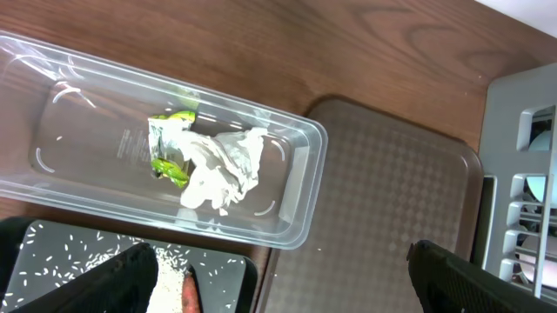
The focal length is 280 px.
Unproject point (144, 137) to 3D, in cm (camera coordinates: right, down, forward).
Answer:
(-16.5, -2.4, 34.2)

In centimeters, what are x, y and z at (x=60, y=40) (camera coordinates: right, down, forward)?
(-26.1, -13.9, 33.1)

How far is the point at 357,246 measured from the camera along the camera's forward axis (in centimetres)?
39.7

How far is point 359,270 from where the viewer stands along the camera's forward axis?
1.296ft

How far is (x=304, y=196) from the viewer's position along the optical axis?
0.987ft

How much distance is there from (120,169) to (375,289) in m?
0.374

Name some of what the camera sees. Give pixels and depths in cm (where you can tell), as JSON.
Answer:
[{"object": "clear rectangular plastic tub", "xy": [53, 53]}, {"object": "crumpled white-and-green wrapper", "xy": [209, 163], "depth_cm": 30.0}]

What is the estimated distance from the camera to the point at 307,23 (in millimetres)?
403

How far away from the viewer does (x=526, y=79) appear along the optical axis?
1.363ft

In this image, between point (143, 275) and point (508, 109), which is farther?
point (508, 109)

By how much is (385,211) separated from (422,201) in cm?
6.4

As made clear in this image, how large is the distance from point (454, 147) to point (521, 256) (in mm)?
171

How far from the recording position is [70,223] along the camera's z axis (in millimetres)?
319

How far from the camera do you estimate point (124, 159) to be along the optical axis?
33.6 centimetres

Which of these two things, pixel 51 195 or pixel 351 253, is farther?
pixel 351 253

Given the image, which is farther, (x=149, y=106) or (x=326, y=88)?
(x=326, y=88)

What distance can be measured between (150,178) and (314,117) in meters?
0.226

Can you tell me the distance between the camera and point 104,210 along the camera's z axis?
0.810 ft
